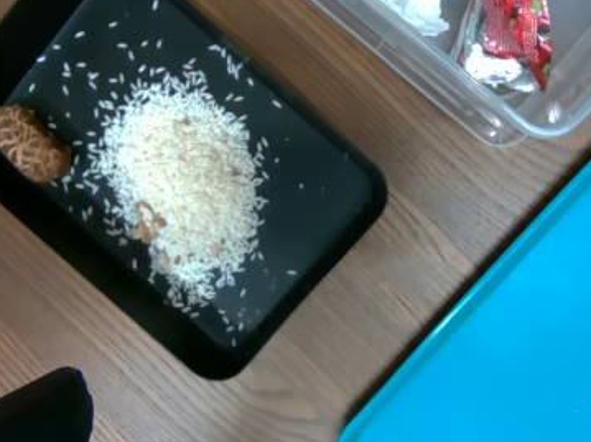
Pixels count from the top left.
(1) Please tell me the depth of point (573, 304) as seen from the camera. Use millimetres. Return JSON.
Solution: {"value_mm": 364}
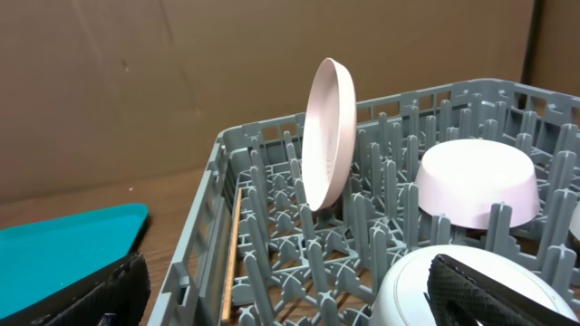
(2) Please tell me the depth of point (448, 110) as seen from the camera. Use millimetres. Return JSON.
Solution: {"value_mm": 524}
